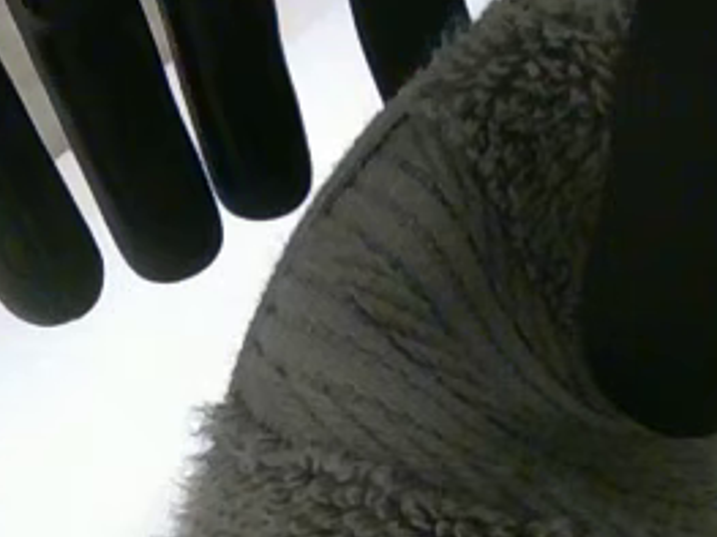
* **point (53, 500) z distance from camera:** 399 mm
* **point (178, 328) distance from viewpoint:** 456 mm
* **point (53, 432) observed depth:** 436 mm
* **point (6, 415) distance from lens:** 461 mm
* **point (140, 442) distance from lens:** 404 mm
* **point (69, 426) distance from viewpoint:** 433 mm
